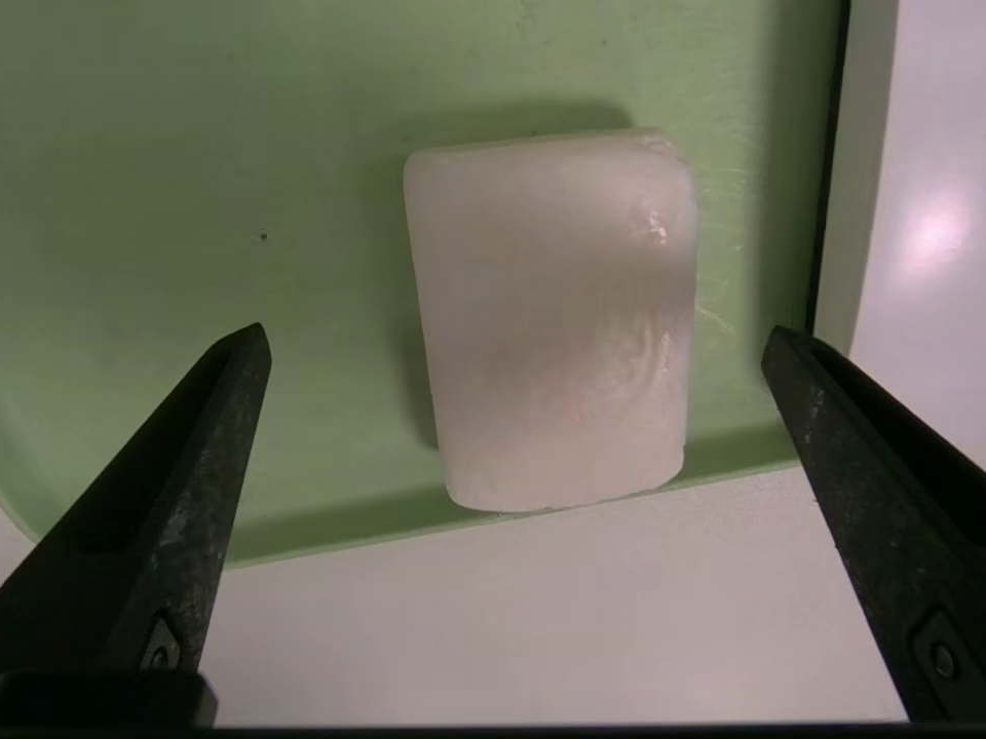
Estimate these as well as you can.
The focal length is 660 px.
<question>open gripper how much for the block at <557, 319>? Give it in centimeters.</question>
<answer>5.9 centimeters</answer>
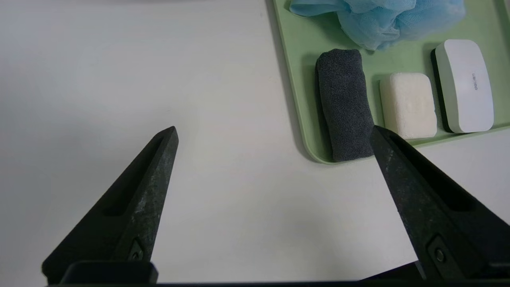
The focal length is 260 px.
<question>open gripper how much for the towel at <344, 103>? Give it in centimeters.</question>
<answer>4.9 centimeters</answer>
